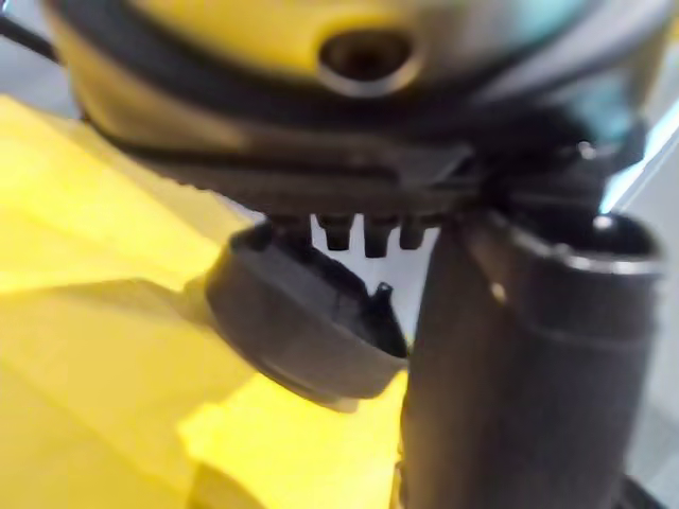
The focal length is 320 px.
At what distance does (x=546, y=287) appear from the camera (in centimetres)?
4.3

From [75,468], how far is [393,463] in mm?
138

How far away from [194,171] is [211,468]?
9.6 cm

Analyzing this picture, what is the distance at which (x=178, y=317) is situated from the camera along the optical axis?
6.07 inches

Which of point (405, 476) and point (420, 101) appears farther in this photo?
point (405, 476)

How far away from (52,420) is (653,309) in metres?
0.133

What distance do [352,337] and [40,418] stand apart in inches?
4.28

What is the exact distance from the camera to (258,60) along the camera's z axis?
0.136 feet

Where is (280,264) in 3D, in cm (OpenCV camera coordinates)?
(-4.4, -0.4, 18.9)

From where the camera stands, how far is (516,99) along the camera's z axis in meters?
0.043

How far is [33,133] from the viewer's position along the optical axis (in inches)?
8.84

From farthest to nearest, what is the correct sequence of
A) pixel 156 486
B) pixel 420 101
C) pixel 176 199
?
pixel 176 199 → pixel 156 486 → pixel 420 101

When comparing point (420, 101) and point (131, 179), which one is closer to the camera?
point (420, 101)

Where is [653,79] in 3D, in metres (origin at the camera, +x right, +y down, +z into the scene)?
(0.043, -0.028, 0.045)

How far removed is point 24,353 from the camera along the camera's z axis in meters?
0.094

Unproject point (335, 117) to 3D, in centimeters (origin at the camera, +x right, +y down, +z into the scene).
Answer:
(-0.3, -2.2, 4.5)

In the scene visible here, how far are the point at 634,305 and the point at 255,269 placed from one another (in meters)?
0.142

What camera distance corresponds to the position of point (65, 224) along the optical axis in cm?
15.9

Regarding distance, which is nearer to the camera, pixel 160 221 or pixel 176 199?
pixel 160 221

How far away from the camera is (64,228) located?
156 millimetres

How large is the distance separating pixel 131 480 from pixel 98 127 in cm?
8.8

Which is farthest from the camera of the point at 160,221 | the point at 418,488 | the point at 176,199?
the point at 176,199

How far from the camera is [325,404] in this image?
0.172 m
